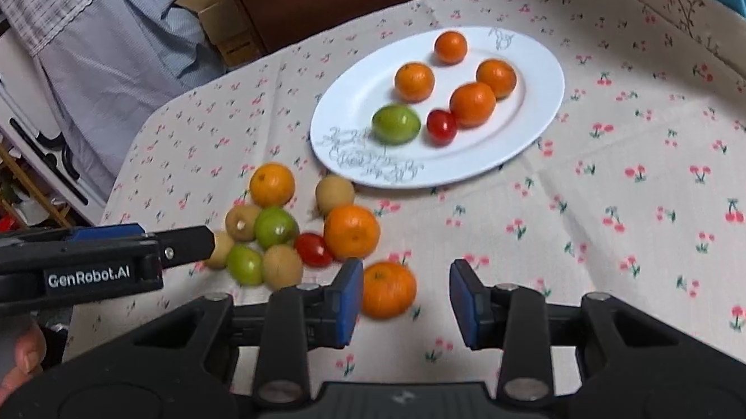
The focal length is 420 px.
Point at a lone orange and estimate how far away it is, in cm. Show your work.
Position in the image: (389, 290)
Edges: (387, 319), (392, 261)
Span in the image = √((392 − 387)² + (319 − 261)²) = 58 px
Actual span ≈ 3.0 cm
Depth = focal length × actual span / span in the image = 420 × 3.0 / 58 = 21.7 cm
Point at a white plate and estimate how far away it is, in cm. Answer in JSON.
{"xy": [543, 107], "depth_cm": 27.7}
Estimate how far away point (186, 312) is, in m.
0.079
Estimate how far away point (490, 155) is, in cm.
26.1
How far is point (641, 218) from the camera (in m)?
0.205
